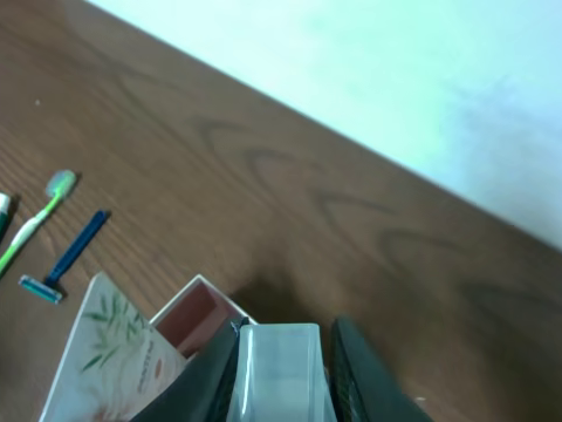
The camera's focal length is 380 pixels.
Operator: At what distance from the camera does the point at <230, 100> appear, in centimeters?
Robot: Close to 56 cm.
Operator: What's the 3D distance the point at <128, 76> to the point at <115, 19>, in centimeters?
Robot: Roughly 16 cm.
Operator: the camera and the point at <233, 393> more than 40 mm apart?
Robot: Yes.
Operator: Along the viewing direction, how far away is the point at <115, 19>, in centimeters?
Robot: Approximately 67 cm.
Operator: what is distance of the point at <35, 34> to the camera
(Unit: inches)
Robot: Its depth is about 26 in.
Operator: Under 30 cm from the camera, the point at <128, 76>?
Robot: No.
